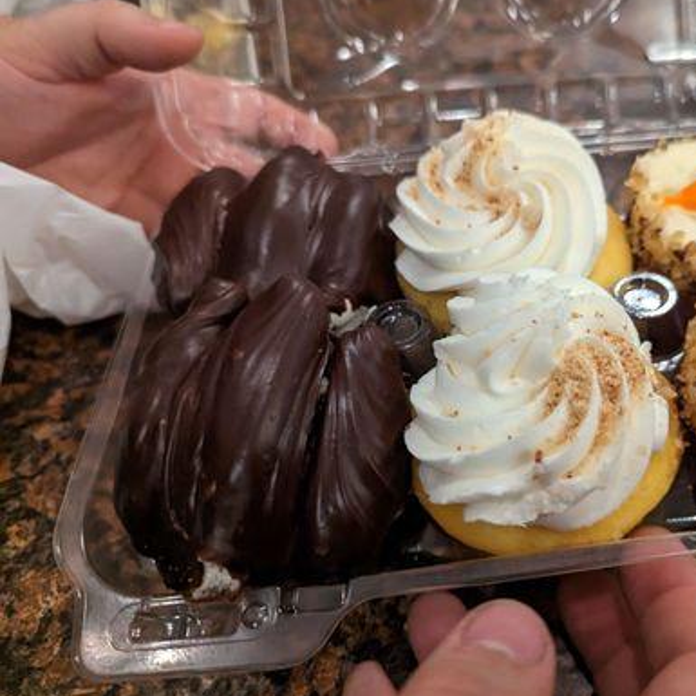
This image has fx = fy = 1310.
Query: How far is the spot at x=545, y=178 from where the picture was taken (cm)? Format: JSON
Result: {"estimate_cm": 36.6}
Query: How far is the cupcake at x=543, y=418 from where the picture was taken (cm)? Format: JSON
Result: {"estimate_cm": 30.4}
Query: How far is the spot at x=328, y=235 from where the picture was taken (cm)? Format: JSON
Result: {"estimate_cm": 35.3}
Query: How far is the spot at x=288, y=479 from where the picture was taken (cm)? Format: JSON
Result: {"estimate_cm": 29.7}
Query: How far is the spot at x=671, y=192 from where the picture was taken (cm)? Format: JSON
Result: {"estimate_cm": 37.5}
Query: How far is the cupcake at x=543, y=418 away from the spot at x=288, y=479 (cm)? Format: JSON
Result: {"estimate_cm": 6.0}
